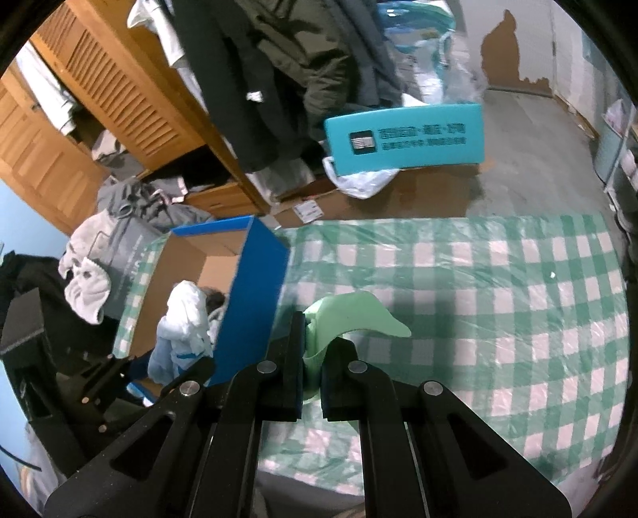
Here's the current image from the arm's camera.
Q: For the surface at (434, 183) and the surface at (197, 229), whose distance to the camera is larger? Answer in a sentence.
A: The surface at (434, 183) is deeper.
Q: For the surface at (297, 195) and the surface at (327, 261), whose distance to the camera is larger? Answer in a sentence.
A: The surface at (297, 195) is deeper.
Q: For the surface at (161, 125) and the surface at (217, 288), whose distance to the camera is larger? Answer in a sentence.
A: The surface at (161, 125) is deeper.
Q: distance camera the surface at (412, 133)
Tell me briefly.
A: 41.8 centimetres, roughly.
